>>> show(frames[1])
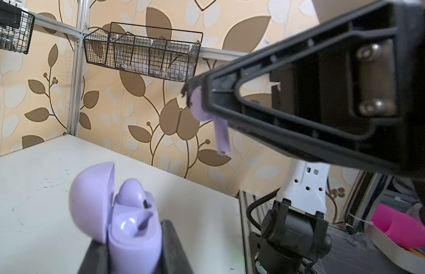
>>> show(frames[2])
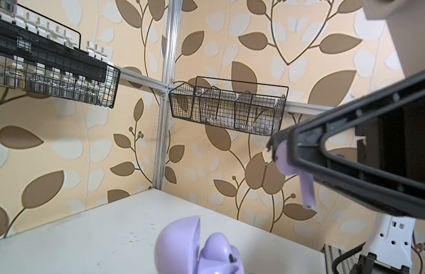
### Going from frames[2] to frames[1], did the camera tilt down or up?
down

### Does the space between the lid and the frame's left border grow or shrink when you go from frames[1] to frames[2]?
grow

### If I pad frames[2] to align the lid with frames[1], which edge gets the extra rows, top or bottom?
bottom

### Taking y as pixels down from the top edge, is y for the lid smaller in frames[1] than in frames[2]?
yes

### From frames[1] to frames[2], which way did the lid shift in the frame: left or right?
right

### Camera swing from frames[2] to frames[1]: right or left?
right

